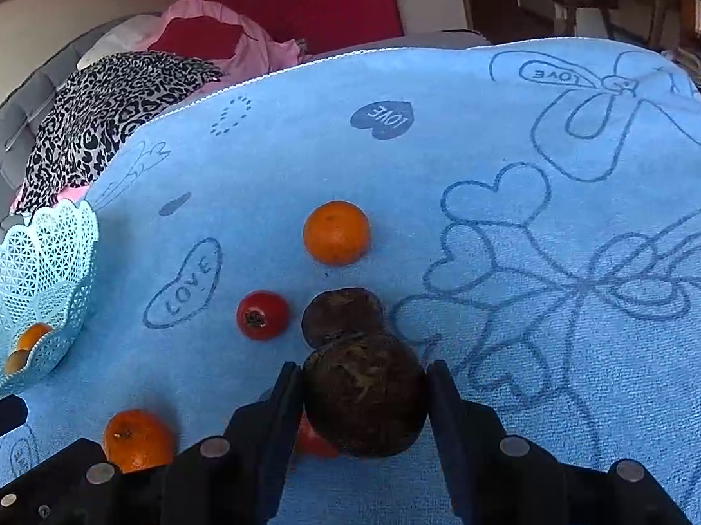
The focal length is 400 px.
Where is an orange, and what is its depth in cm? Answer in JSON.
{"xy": [337, 237], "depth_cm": 22.6}
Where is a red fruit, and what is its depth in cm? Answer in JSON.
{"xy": [262, 312], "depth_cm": 20.1}
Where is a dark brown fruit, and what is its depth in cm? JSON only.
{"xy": [366, 402], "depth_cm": 10.8}
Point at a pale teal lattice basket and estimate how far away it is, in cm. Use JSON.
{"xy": [37, 277], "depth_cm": 30.5}
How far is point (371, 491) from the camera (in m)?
0.144
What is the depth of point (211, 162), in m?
0.393
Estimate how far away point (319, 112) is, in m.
0.405
